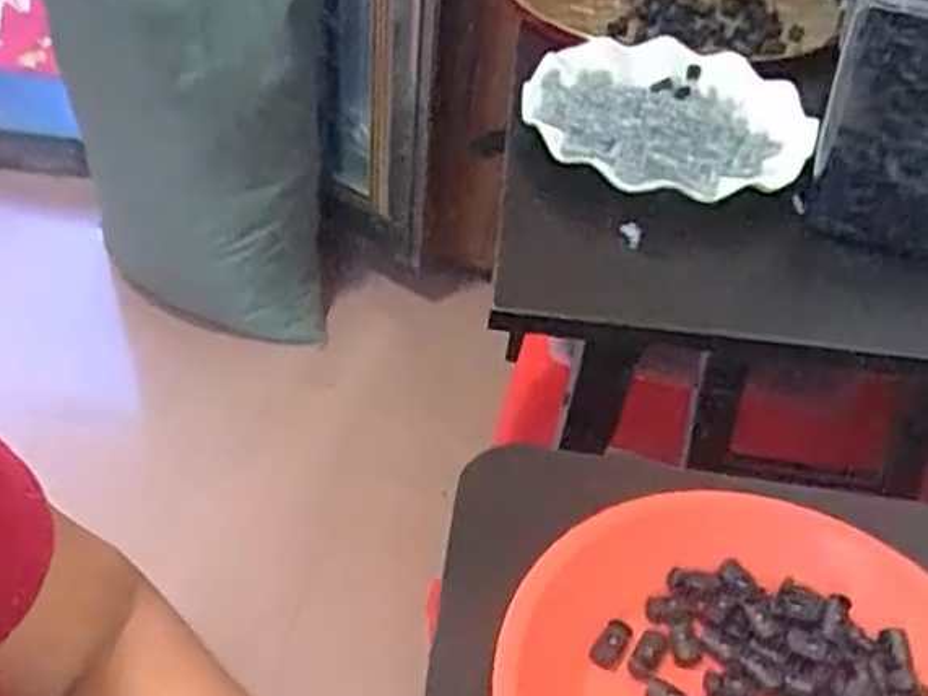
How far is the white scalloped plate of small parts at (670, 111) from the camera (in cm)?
64.5
